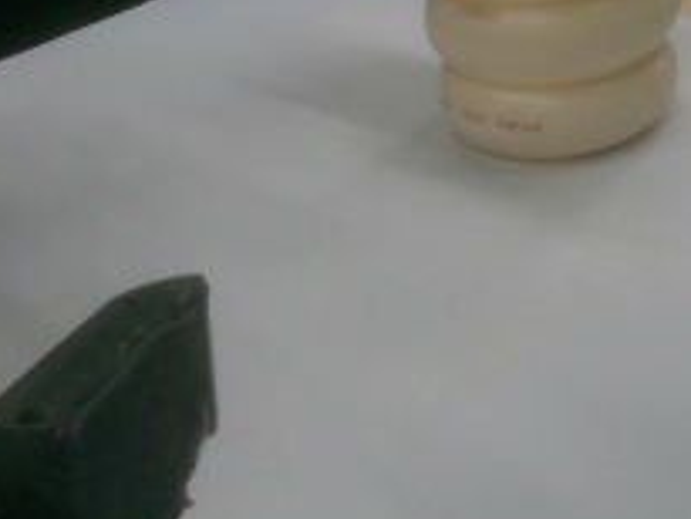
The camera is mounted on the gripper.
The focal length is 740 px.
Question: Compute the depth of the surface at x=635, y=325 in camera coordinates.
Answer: about 21.5 centimeters

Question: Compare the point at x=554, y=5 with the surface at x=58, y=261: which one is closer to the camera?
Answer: the point at x=554, y=5

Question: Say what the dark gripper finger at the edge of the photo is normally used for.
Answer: It is used to grasp and hold objects.

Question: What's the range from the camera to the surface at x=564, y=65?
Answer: about 26.7 centimeters

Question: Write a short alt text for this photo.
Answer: A cream-coloured, rounded object with ridges stands on a plain white surface, with a dark gripper finger at the lower left.

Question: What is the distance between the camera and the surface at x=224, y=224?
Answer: about 31.1 centimeters

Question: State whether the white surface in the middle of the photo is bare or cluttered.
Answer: Mostly bare

